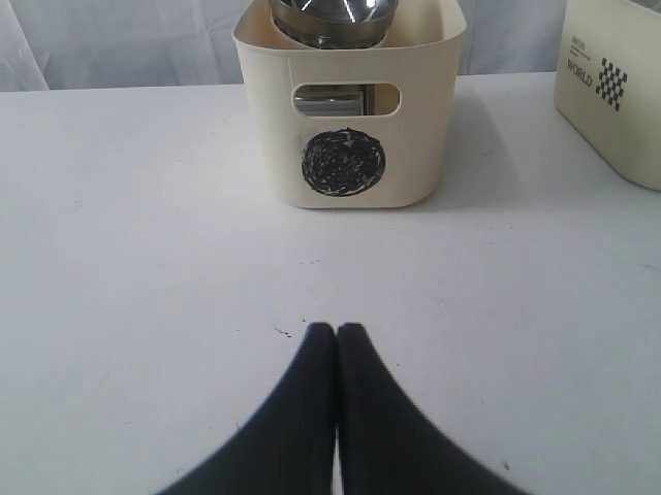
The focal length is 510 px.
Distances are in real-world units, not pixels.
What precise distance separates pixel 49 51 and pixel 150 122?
25.6 cm

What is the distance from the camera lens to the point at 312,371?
0.092 m

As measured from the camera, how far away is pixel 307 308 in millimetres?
347

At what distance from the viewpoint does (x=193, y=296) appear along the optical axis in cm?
36.0

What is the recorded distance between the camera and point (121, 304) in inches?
14.05

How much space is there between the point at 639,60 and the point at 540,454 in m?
0.322

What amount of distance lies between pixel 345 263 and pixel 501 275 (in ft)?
0.371

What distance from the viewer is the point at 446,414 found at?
277 mm

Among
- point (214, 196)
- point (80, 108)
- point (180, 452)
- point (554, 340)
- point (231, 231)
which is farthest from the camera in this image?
point (80, 108)

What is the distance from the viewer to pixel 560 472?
0.249 metres

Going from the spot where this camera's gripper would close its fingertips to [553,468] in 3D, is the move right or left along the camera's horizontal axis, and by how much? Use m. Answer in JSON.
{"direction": "right", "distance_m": 0.108}

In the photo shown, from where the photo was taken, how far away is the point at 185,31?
0.723m

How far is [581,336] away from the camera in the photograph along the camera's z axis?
31.9cm

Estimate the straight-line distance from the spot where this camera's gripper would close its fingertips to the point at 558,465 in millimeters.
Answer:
193

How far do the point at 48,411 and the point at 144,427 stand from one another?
0.191ft

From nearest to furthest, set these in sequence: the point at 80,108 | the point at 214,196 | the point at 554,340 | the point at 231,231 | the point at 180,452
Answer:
the point at 180,452 < the point at 554,340 < the point at 231,231 < the point at 214,196 < the point at 80,108

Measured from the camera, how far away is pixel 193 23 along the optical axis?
28.23 inches

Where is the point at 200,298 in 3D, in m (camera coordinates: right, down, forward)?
(-0.090, 0.052, 0.359)

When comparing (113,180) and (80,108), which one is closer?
(113,180)

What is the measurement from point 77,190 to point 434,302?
35.4 cm

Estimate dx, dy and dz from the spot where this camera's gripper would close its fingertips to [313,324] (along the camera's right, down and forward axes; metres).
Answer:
(-0.012, 0.032, 0.207)

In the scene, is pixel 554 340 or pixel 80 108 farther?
pixel 80 108

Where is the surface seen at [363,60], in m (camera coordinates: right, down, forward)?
(0.023, -0.112, 0.348)

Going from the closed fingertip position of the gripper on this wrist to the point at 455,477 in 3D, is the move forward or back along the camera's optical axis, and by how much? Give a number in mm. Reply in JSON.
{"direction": "back", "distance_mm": 58}

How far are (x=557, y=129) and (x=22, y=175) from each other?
21.93 inches

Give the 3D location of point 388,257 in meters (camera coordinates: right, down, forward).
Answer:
(0.046, 0.025, 0.390)

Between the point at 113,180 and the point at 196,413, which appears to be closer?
the point at 196,413
